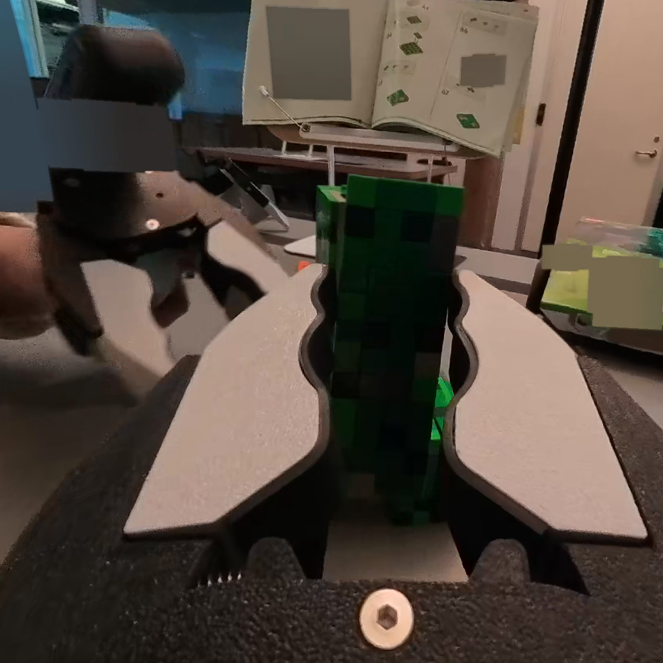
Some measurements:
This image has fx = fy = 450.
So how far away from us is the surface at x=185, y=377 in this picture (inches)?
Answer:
3.6 in
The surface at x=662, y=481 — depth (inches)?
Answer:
2.5 in
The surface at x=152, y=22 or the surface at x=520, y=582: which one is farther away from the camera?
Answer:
the surface at x=152, y=22
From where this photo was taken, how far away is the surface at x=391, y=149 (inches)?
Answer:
23.2 in
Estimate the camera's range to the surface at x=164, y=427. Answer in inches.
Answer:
3.2 in
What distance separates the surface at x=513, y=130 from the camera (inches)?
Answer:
20.8 in
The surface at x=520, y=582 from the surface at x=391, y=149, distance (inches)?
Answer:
23.9 in
